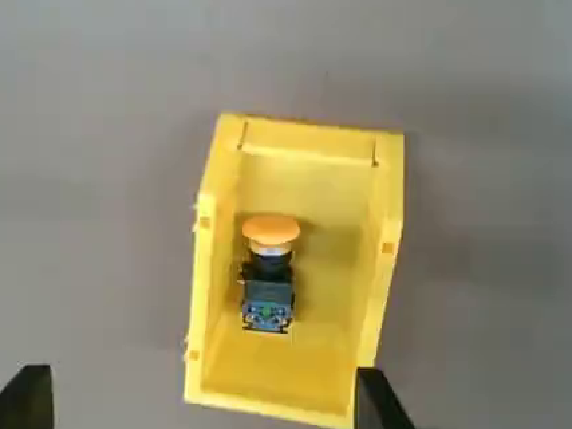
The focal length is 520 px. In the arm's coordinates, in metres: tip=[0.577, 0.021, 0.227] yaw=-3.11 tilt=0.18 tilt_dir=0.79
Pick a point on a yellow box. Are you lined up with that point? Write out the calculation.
Yellow box: at (334, 178)
Where the gripper would land: (269, 200)
Gap right in the image ≈ 0.045 m
Gap up in the image ≈ 0.018 m
Image right, in the arm's axes = (cos(yaw), sin(yaw)) = (cos(-3.11), sin(-3.11)) = (-1.000, -0.032)
Image up, in the arm's axes = (-sin(yaw), cos(yaw)) = (0.032, -1.000)
Move = gap right · image right + gap up · image up = 0.045 · (-1.000, -0.032) + 0.018 · (0.032, -1.000) = (-0.044, -0.019) m
New position = tip + move = (0.577, 0.021) + (-0.044, -0.019) = (0.533, 0.002) m
Distance to move = √((-0.044)² + (-0.019)²) = 0.048 m
Lined up (within 0.02 m)? 0.048 ≥ 0.02, so no
